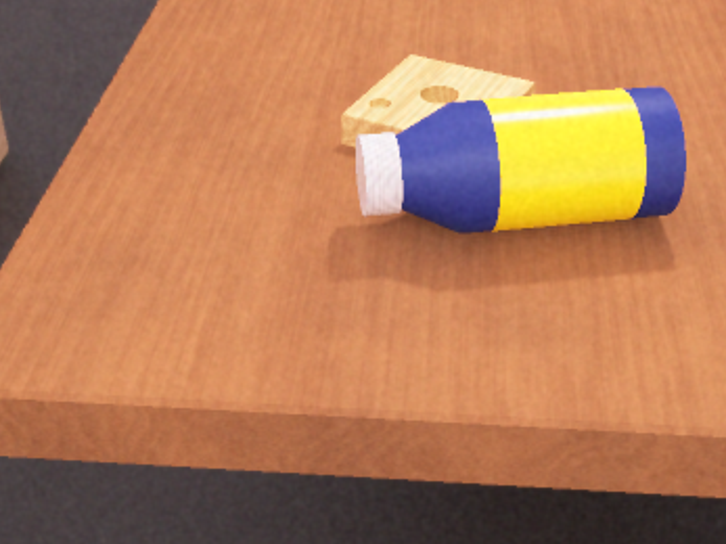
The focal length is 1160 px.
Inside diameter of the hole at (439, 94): 1.7 centimetres
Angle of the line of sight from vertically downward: 54°
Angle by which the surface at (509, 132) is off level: 32°
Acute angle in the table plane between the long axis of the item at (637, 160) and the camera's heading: 82°
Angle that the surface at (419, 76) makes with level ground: 1°
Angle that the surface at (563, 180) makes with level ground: 77°
